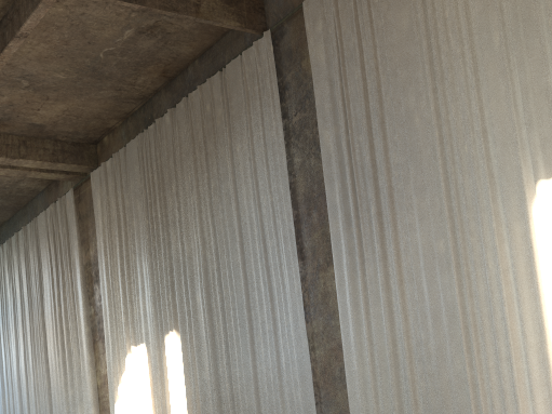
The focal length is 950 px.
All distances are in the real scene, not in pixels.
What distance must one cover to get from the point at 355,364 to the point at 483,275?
282 cm

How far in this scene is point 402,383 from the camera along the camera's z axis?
12.9 m

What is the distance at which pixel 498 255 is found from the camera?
37.5 feet

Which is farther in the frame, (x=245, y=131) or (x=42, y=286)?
(x=42, y=286)

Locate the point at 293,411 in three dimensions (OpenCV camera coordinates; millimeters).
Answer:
(262, 3260, 15007)

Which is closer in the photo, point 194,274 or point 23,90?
point 194,274

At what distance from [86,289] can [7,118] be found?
172 inches

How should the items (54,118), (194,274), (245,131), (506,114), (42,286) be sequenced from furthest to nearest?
1. (42,286)
2. (54,118)
3. (194,274)
4. (245,131)
5. (506,114)

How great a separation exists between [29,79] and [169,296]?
4821mm

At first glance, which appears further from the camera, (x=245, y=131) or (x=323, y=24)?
(x=245, y=131)

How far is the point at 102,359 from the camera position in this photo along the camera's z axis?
71.7 ft

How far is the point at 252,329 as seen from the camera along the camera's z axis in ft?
53.2

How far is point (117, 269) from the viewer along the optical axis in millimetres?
20979

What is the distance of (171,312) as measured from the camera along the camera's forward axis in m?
18.8

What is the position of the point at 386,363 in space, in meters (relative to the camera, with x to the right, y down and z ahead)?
(1.54, 2.20, 13.19)

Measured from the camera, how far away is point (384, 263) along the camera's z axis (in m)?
13.3

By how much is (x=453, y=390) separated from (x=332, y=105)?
4917 millimetres

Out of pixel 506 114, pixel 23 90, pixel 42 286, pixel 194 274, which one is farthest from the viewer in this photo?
pixel 42 286

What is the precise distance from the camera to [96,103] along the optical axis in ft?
66.8

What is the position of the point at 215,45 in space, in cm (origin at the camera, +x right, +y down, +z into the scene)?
(-107, -291, 1816)

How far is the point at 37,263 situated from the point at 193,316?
841 cm

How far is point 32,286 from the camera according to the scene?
25.3 meters

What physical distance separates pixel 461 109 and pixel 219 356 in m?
7.06
